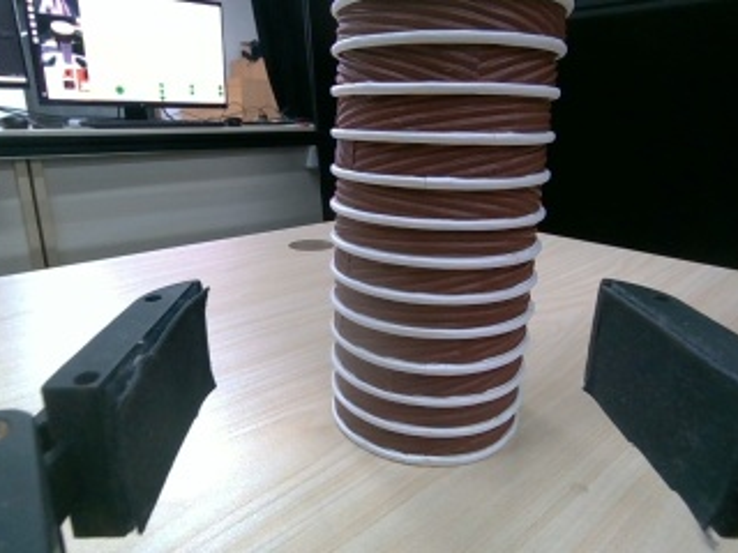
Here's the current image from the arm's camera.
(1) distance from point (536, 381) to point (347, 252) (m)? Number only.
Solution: 0.140
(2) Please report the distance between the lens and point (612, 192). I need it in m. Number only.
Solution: 0.774
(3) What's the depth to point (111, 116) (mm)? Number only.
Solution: 1671
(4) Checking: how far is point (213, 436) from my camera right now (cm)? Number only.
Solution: 21.8
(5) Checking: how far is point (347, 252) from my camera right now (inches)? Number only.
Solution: 7.7
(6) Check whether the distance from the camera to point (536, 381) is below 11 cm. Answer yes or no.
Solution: No
